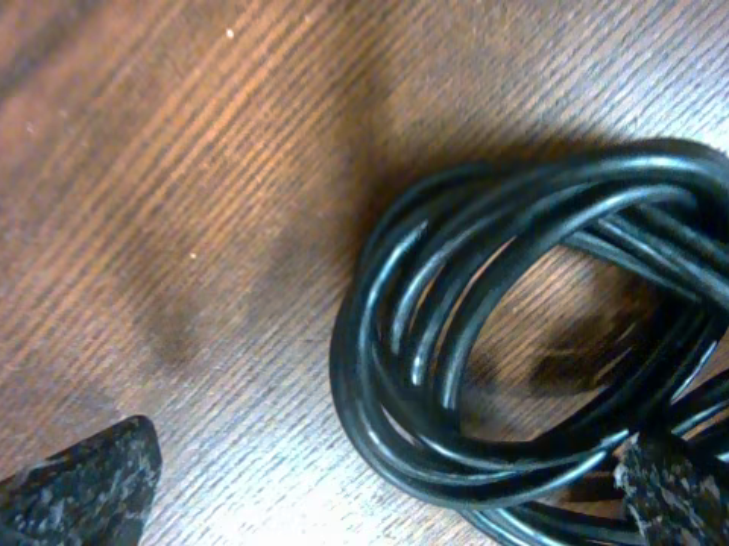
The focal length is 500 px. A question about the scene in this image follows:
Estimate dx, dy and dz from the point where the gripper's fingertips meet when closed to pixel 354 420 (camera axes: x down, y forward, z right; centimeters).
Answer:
(-0.5, 0.1, -0.9)

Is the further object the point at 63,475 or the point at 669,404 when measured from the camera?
the point at 669,404

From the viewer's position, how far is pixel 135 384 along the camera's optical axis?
0.373 feet

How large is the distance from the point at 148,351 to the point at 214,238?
30 millimetres

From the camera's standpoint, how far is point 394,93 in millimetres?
95

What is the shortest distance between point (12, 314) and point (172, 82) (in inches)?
2.33

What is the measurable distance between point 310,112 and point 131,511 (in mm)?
78

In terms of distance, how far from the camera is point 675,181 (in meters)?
0.085

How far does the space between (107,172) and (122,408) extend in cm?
5.3

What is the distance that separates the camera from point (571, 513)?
119 millimetres

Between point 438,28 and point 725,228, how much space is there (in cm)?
6.9

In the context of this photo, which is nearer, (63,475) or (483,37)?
(63,475)

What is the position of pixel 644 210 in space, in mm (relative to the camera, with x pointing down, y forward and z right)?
(-12, 89, 53)

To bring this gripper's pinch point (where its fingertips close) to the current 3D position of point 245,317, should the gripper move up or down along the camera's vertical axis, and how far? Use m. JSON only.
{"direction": "up", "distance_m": 0.024}

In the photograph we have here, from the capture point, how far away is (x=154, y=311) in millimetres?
108

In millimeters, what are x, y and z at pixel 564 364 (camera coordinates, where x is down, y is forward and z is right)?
(22, 115, 48)

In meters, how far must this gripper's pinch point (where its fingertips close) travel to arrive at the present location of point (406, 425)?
0.005

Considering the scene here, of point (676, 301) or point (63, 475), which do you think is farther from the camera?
point (676, 301)

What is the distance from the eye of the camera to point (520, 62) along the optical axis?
9.3 centimetres

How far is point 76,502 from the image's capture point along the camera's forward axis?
73 mm

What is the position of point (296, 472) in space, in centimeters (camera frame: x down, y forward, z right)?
(4.9, 12.3, -1.6)

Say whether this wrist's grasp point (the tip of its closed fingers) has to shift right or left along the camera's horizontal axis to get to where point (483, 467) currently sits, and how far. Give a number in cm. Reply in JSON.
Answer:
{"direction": "right", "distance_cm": 1.8}

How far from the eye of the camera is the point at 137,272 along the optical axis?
10.5cm

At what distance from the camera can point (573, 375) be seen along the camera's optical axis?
11.6cm

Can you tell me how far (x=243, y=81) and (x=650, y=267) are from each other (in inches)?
3.41
